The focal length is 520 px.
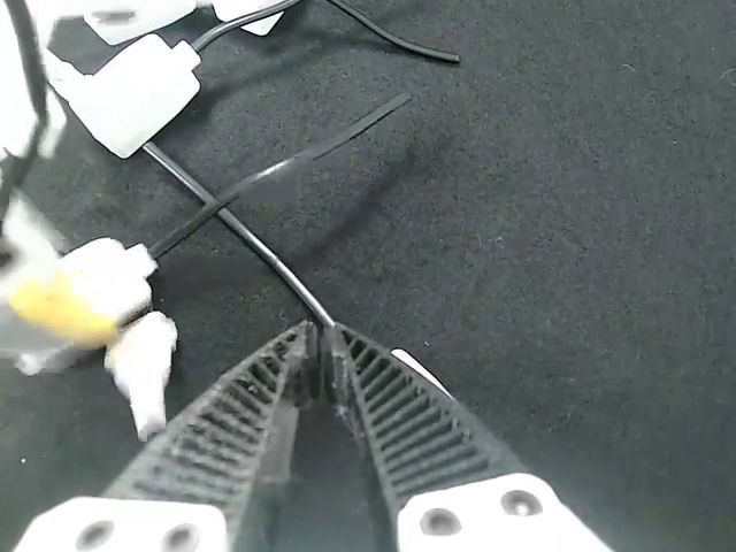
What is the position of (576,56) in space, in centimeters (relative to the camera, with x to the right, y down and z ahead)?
(10.3, -10.2, 25.3)

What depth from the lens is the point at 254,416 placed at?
98 millimetres

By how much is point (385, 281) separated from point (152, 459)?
5.42 inches

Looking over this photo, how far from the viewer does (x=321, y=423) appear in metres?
0.195

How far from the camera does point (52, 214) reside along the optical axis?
0.224 meters

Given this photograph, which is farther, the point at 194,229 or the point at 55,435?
the point at 194,229

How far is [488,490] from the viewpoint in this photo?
0.079 m

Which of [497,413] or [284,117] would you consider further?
[284,117]

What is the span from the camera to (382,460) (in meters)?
0.089

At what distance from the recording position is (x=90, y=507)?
2.91 inches

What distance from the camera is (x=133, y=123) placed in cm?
22.2

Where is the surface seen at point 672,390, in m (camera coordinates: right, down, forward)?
(0.118, 0.046, 0.201)

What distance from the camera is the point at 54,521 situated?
0.235ft

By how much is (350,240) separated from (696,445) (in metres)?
0.153

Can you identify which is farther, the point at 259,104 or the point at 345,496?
the point at 259,104

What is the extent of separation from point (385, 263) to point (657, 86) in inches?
6.19

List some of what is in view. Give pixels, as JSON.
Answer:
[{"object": "thin black cable", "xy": [247, 236]}]

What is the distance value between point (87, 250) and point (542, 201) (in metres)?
0.185
